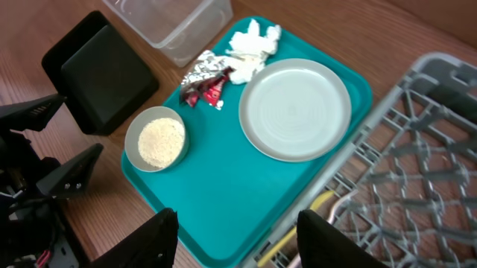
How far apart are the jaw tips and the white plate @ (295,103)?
0.364 m.

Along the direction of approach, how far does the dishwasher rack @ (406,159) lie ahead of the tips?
0.244 m.

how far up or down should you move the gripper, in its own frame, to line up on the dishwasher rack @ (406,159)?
Down: 0.117 m.

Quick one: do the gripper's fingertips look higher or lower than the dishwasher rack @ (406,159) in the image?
Lower.

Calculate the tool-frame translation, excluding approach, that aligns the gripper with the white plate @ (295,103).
Right: 0.103 m, down: 0.060 m.

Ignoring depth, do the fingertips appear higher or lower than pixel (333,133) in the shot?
Lower.

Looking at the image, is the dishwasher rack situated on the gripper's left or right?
Right.

